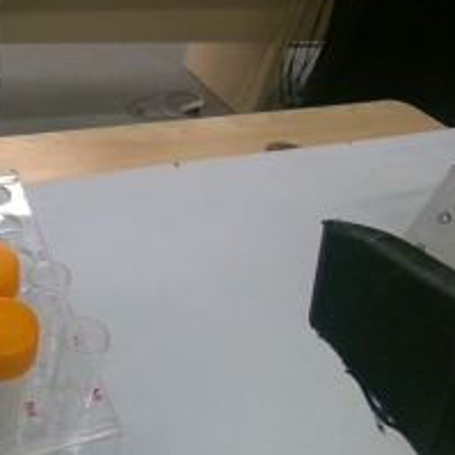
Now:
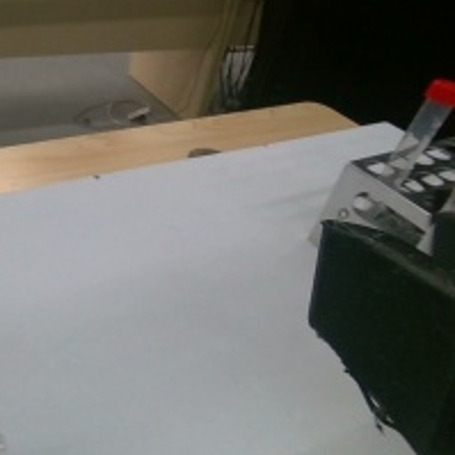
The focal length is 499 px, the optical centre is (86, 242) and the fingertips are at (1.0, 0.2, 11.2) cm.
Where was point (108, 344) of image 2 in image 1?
[193, 335]
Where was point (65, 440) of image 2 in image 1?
[152, 429]
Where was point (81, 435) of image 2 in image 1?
[169, 426]
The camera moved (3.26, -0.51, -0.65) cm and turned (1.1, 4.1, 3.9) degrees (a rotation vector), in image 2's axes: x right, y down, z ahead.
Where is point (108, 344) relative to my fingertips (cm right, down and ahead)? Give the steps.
Same point in image 1: (193, 335)
Lens distortion: small
Corrected for the turn = (193, 335) rotated by (-1.1, -4.1, -3.9) degrees = (163, 337)
Disparity in x = 163 - 108 = 55 px
Pixels from centre = 163 - 86 = 77 px
Depth = (focal length * move right - pixels from centre * move ahead) / disparity = (499 * 3.26 - 77 * (-0.65)) / 55 = (1626.74 - (-50.05)) / 55 = 1676.79 / 55 = 30.5 cm
Right of the camera = (x - centre x) * depth / focal length = (108 - 86) * 30.5 / 499 = 1.3 cm
Down from the camera = (y - centre y) * depth / focal length = (344 - 242) * 30.5 / 499 = 6.2 cm
Offset = (right, down, depth) - fingertips = (1.3, 6.2, 30.5) - (1.0, 0.2, 11.2) = (0.3, 6.0, 19.3) cm
Would the fingertips close on that exact spot? no
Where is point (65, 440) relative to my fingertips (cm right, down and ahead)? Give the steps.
Same point in image 1: (152, 429)
Lens distortion: small
Corrected for the turn = (152, 429) rotated by (-1.1, -4.1, -3.9) degrees = (129, 435)
Disparity in x = 129 - 65 = 64 px
Pixels from centre = 129 - 86 = 43 px
Depth = (focal length * move right - pixels from centre * move ahead) / disparity = (499 * 3.26 - 43 * (-0.65)) / 64 = (1626.74 - (-27.95)) / 64 = 1654.69 / 64 = 25.9 cm
Right of the camera = (x - centre x) * depth / focal length = (65 - 86) * 25.9 / 499 = -1.1 cm
Down from the camera = (y - centre y) * depth / focal length = (440 - 242) * 25.9 / 499 = 10.3 cm
Offset = (right, down, depth) - fingertips = (-1.1, 10.3, 25.9) - (1.0, 0.2, 11.2) = (-2.1, 10.1, 14.7) cm
Would the fingertips close on that exact spot? no
